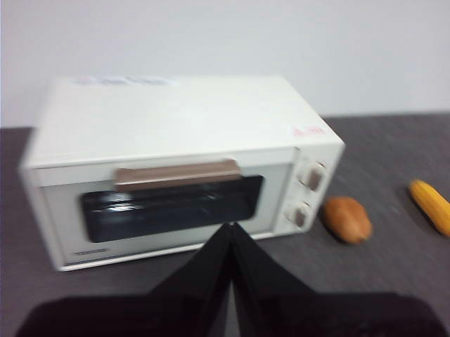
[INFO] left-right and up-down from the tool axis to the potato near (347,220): right 187 mm, down 187 mm
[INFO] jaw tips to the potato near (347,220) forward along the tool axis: 347 mm
